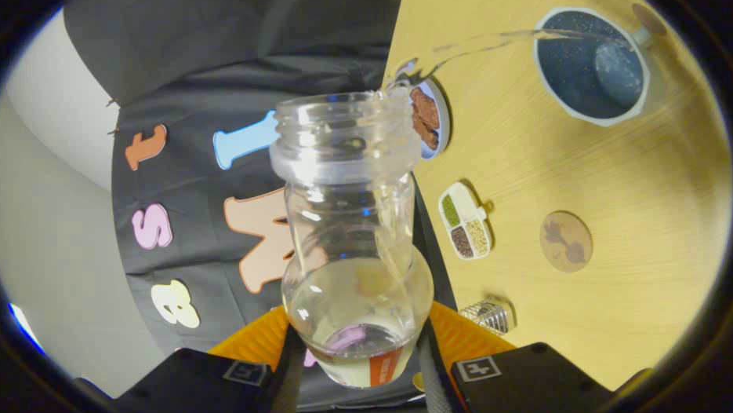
Prompt: Is the point at 513,176 more than 60cm from where the picture was taken?
Response: Nope.

Prompt: Quick one: how much further out is the point at 460,213 than the point at 478,79? I need it in cm. Digits only.
Response: 14.8

Prompt: What is the distance between the point at 185,132 and the point at 261,112, measured point to point? I need it in cm. Digits only.
Response: 38.0

Prompt: Out of the point at 185,132 and the point at 426,248, which one is the farther away?
Response: point at 185,132

Prompt: Estimate the distance that separates the point at 478,79 and the point at 426,248. I need it in cm. Digits only.
Response: 56.0

Prompt: Would you say the point at 337,15 sits under 34cm away from the camera?
Response: Nope.

Prompt: How distant is the point at 513,176 from the point at 460,213? I need it in cm. Digits only.
Response: 16.0

